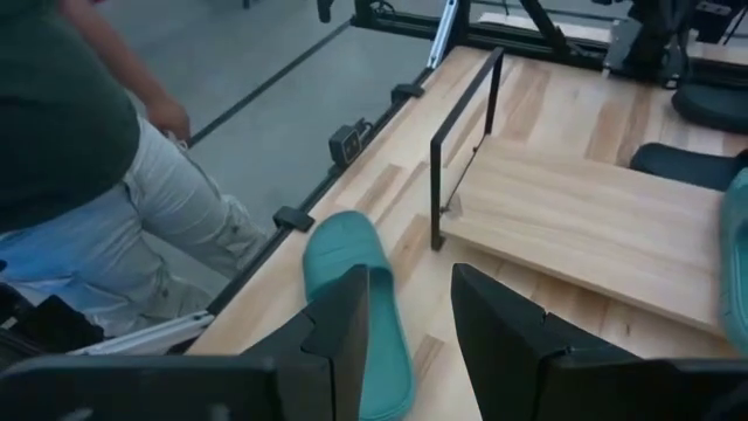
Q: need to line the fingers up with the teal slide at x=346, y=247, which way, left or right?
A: left
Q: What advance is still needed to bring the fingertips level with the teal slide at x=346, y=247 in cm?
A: approximately 30.8 centimetres
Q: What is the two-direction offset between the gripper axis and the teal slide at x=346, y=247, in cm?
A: left: 4.4 centimetres, down: 14.0 centimetres
